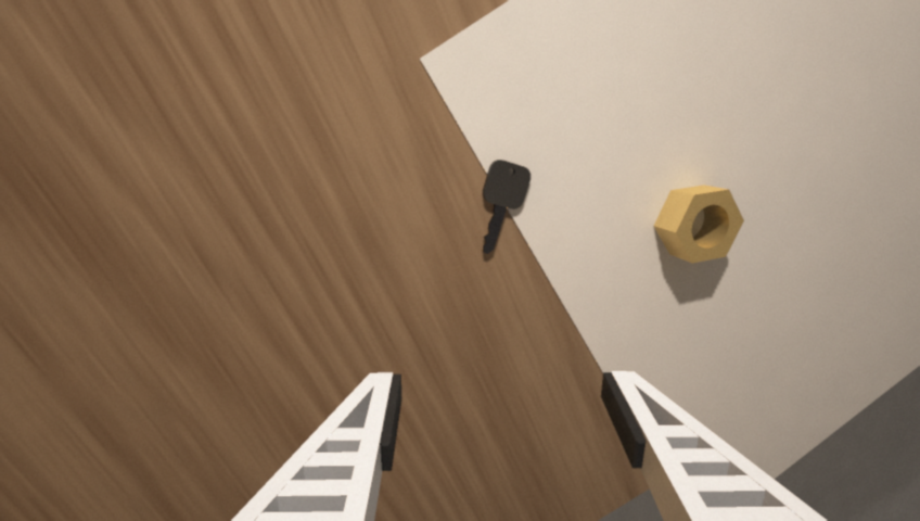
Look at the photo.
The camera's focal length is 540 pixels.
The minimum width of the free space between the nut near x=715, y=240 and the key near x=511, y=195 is 8.3 cm.
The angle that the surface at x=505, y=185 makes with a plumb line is 90°.
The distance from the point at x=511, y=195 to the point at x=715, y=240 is 12.3 cm.
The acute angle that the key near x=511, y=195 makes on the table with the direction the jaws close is 73°.
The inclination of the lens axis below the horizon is 69°.
